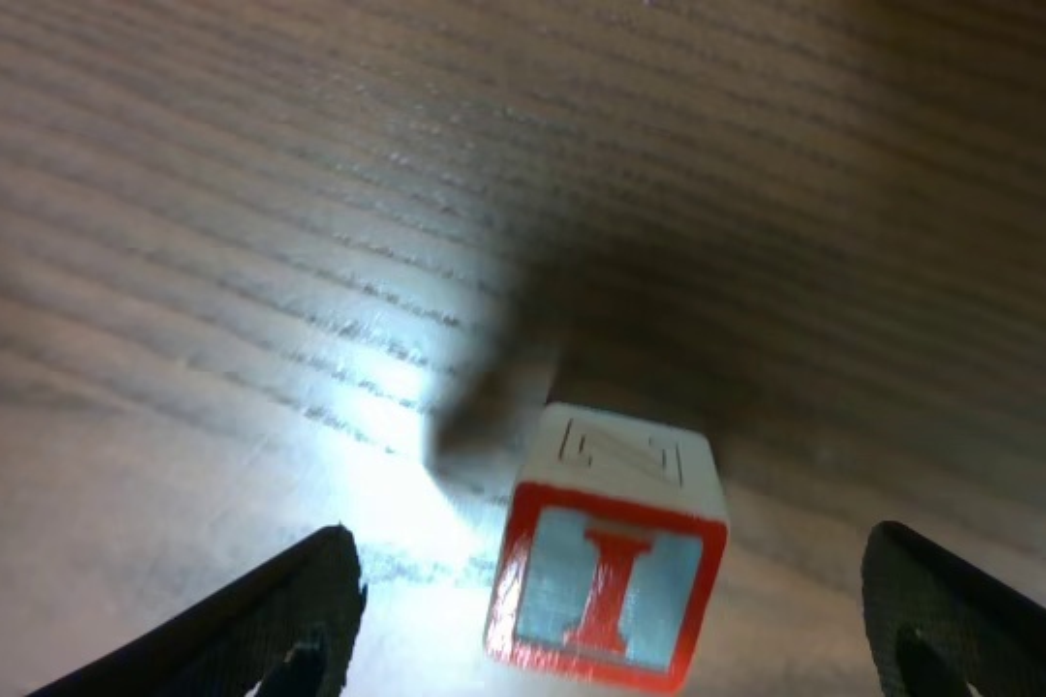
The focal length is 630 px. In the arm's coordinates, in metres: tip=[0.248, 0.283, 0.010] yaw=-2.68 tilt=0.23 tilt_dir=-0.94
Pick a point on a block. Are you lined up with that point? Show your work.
Block: pixel (618, 515)
Spot straight below the gripper: (600, 575)
Gap right in the image: about 0.004 m
Gap up in the image: about 0.014 m
Image right, in the arm's axes = (cos(yaw), sin(yaw)) = (cos(-2.68), sin(-2.68)) = (-0.895, -0.445)
Image up, in the arm's axes = (-sin(yaw), cos(yaw)) = (0.445, -0.895)
Move = gap right * image right + gap up * image up = 0.004 * (-0.895, -0.445) + 0.014 * (0.445, -0.895) = (0.003, -0.014) m
New position = tip + move = (0.248, 0.283) + (0.003, -0.014) = (0.251, 0.269) m
Length of the move = sqrt(0.003^2 + (-0.014)^2) = 0.014 m
Lined up (within 0.02 m)? 0.014 < 0.02, so yes
